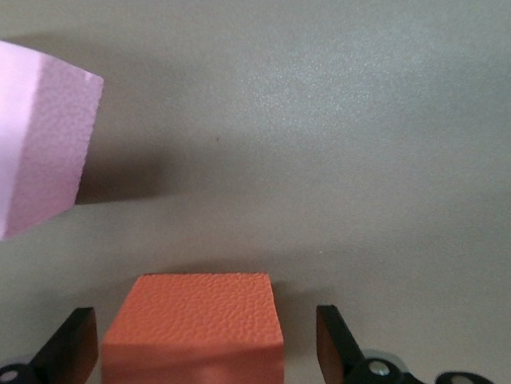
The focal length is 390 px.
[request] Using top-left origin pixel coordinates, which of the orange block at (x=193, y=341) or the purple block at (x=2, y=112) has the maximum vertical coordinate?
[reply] the orange block
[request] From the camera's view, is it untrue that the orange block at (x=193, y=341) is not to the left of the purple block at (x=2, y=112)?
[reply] no
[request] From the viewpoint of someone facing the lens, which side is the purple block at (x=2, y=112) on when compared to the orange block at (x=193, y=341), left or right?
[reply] right
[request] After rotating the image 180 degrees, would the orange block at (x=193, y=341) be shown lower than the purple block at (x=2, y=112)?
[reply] no
